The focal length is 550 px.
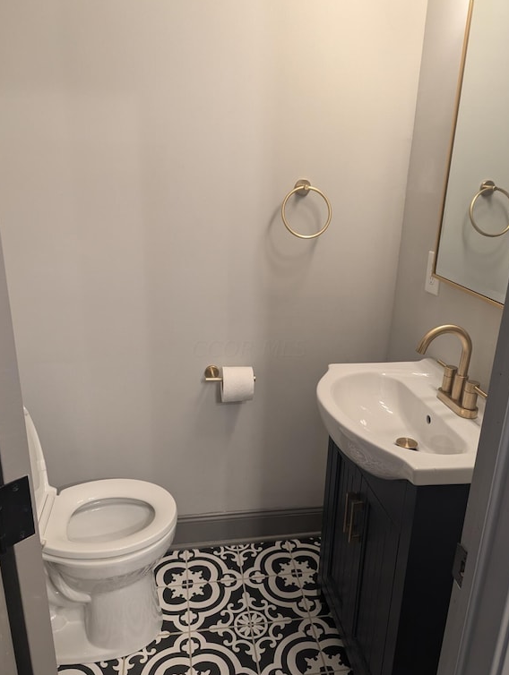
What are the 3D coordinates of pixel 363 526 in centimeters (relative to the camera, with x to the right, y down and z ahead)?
(31, 54, 156)

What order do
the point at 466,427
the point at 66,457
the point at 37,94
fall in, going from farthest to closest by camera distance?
the point at 66,457 → the point at 37,94 → the point at 466,427

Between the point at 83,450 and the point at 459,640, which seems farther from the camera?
the point at 83,450

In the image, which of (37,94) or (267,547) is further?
(267,547)

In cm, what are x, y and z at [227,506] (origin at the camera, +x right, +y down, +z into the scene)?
(-11, 70, 227)

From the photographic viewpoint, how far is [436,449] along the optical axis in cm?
149

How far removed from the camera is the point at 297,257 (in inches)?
78.9

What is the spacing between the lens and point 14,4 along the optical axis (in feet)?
5.34

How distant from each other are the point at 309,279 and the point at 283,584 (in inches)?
45.6

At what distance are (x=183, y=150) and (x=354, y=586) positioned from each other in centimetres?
148

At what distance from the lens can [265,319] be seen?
6.74 feet

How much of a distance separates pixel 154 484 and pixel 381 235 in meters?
1.23

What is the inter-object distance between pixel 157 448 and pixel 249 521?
519 mm

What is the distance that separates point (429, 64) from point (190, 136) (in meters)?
0.81

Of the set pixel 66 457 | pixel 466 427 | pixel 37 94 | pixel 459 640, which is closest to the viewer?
pixel 459 640

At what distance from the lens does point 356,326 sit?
2128mm

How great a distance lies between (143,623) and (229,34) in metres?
1.93

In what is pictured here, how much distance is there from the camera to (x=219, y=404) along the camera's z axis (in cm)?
212

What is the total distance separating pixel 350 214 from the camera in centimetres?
199

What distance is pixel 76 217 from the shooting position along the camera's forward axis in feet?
5.98

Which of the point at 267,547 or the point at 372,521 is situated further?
the point at 267,547

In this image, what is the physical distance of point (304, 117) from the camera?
187 centimetres

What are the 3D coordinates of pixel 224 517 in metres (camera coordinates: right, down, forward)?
(-0.12, 0.75, 2.27)
